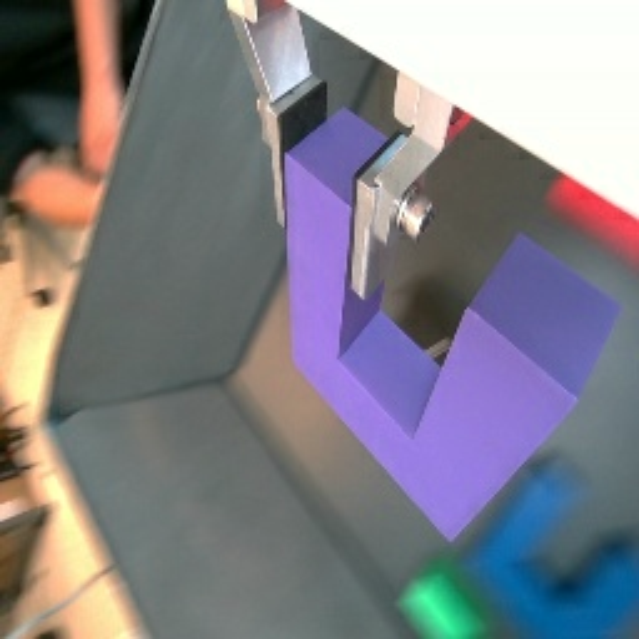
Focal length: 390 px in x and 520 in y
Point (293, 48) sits 12.9cm from the camera.
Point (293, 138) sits 13.7cm from the camera.
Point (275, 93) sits 13.0cm from the camera.
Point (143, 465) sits 48.2cm from the camera.
